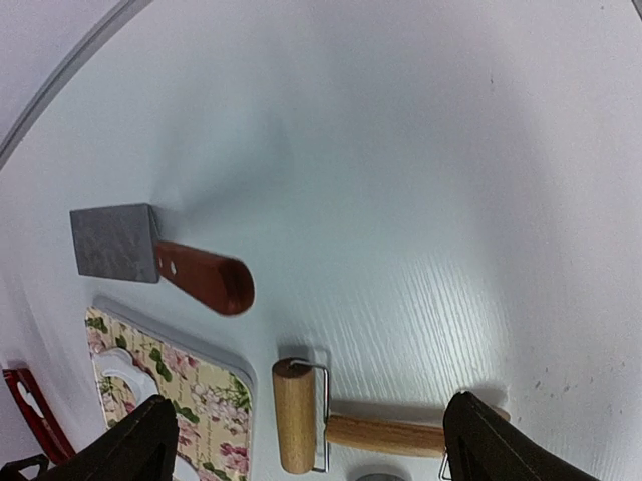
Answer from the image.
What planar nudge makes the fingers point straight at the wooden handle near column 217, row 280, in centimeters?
4.3 cm left; 1.0 cm up
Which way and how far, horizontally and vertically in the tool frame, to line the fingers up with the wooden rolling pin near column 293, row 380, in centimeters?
1.6 cm left; 9.9 cm down
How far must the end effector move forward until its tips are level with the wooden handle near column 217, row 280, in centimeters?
5.8 cm
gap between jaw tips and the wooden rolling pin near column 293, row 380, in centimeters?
14.0 cm
